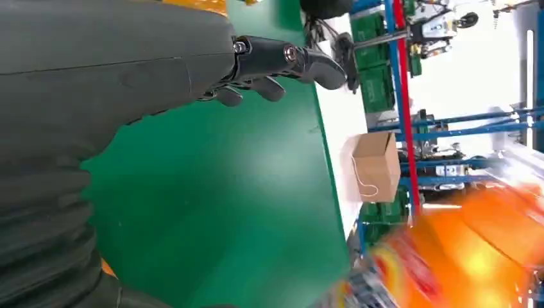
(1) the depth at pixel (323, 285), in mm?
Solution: Its depth is about 661 millimetres.
